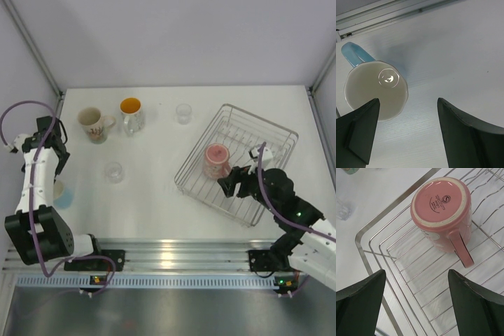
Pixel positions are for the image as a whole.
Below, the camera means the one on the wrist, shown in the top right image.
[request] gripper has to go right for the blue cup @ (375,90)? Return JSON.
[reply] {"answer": false}
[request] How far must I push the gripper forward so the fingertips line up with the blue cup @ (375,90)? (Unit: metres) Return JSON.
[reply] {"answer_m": 0.033}
